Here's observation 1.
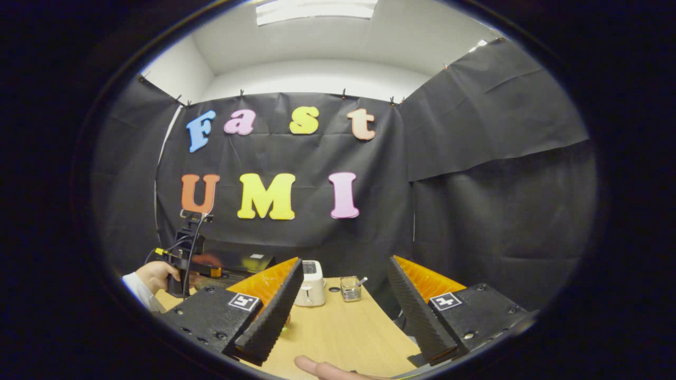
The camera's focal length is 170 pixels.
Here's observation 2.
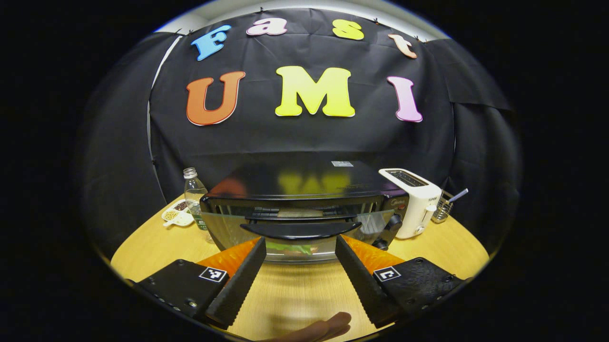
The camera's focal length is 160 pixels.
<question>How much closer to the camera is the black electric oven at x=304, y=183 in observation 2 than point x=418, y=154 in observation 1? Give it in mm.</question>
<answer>765 mm.</answer>
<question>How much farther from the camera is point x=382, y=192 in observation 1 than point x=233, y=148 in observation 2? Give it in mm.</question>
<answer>516 mm.</answer>
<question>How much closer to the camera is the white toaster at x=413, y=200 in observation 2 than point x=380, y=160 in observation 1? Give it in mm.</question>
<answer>872 mm.</answer>
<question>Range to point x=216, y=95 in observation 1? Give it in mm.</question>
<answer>955 mm.</answer>
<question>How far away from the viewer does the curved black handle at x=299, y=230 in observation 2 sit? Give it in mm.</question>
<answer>151 mm.</answer>
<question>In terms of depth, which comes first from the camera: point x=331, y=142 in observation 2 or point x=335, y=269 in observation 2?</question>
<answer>Point x=335, y=269 in observation 2.</answer>
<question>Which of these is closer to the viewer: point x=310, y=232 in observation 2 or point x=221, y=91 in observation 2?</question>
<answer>Point x=310, y=232 in observation 2.</answer>
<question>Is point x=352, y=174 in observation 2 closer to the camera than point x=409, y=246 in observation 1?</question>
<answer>Yes.</answer>
